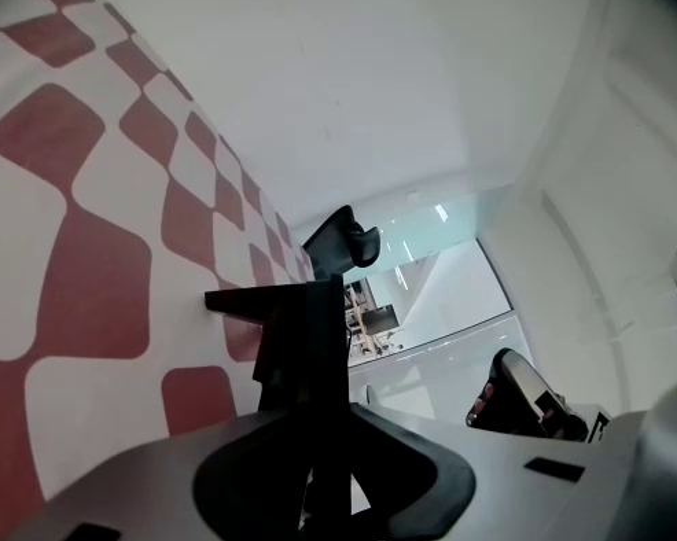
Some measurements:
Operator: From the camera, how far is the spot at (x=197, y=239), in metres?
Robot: Approximately 0.173 metres
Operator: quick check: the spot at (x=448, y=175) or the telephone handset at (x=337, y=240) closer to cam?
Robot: The telephone handset at (x=337, y=240)
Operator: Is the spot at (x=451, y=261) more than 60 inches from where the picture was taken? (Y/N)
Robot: Y
